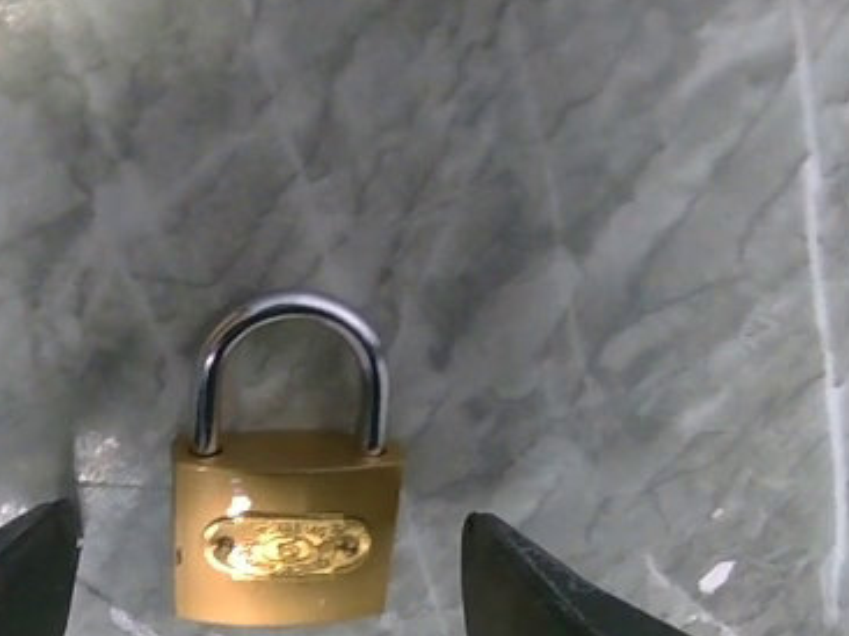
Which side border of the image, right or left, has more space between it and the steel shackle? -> right
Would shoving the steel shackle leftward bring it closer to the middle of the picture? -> no
